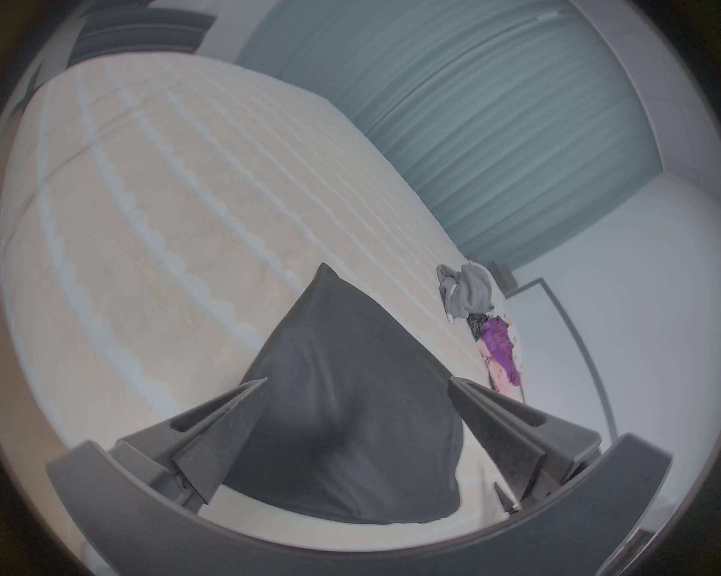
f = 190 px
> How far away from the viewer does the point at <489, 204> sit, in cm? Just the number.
128.6
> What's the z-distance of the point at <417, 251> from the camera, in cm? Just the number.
53.4
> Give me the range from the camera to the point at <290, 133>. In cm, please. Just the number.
34.8
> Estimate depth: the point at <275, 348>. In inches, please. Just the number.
5.7
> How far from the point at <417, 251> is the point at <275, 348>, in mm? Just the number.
476
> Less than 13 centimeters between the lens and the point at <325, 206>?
No
